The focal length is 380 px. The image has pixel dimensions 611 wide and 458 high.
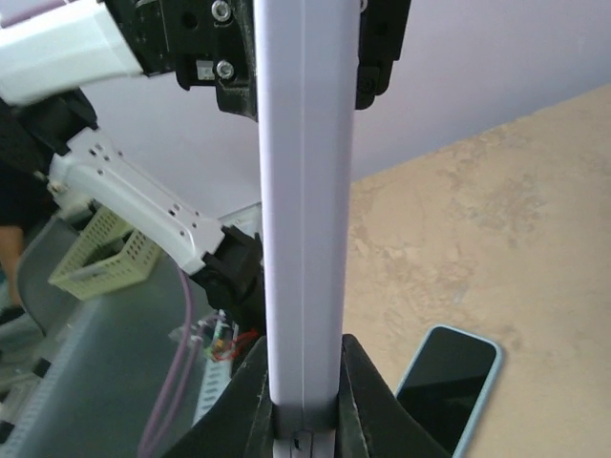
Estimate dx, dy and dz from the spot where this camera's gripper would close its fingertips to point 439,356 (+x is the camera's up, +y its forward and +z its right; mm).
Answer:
(-101, 289, 138)

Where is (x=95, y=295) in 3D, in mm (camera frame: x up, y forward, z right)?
(-150, 815, -461)

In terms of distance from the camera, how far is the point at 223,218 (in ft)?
2.745

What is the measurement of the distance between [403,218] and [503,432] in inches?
12.68

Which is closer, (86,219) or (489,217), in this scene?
(489,217)

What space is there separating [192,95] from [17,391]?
63.1 cm

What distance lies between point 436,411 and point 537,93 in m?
0.587

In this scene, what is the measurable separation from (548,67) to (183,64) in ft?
2.245

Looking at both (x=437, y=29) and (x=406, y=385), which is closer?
(x=406, y=385)

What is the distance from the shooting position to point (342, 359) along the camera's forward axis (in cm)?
7.7

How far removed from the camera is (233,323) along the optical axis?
565mm

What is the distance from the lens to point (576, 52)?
0.612 meters

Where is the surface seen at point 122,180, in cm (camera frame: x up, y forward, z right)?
(5.1, 40.7, -20.0)

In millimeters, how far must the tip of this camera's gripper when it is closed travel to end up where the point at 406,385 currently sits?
326

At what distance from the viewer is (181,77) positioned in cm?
17.3

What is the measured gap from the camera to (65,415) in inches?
23.14

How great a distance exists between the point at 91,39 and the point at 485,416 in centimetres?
45.0

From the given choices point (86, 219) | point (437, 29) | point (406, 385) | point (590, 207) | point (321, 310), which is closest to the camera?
point (321, 310)

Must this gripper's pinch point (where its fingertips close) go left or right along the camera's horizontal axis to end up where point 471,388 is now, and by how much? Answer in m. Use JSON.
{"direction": "right", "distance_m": 0.156}

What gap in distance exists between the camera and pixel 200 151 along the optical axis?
739 millimetres

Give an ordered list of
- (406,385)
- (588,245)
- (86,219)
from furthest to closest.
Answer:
(86,219) > (588,245) > (406,385)

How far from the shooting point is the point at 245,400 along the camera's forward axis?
0.062m

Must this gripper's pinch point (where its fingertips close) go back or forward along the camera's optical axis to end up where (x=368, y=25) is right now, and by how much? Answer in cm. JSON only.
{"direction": "forward", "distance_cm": 7.0}

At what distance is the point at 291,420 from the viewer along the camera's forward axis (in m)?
0.071

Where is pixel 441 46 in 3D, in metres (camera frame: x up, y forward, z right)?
(0.297, 0.610, 0.223)

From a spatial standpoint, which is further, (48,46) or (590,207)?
(590,207)

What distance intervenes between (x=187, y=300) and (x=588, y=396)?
554 mm
